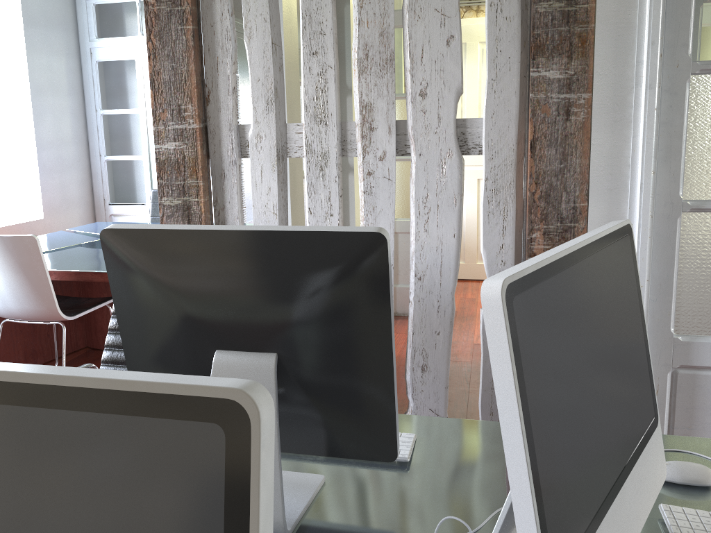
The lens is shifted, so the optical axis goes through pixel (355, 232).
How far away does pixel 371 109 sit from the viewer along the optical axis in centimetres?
203

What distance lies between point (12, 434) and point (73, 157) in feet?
19.2

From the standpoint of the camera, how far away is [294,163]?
247 cm

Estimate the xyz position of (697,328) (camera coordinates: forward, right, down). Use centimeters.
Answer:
(194, 108, 30)

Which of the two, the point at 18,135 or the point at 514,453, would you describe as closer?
the point at 514,453

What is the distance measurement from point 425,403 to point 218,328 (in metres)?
1.33

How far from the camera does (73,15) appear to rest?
5.64 m

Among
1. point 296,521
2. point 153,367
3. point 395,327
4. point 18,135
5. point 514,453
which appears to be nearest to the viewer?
point 514,453

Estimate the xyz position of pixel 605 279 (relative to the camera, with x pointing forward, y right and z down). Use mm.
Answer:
(832, 339, 64)

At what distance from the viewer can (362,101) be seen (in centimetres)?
204

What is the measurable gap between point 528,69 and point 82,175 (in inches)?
196

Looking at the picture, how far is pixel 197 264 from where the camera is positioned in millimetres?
981

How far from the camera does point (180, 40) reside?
2093 millimetres

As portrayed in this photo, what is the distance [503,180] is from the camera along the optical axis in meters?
1.98

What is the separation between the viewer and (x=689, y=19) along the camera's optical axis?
1791mm

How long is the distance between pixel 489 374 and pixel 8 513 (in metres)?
1.86

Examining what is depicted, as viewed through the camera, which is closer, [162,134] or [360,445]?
[360,445]

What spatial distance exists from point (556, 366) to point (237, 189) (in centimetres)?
167

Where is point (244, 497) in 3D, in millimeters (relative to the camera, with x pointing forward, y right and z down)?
(350, -64, 152)

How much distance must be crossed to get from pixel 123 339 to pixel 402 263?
351 cm

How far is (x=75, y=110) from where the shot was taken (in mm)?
5677

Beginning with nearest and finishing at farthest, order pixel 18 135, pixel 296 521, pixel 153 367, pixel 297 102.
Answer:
pixel 296 521, pixel 153 367, pixel 297 102, pixel 18 135

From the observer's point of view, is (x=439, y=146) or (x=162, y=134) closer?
(x=439, y=146)
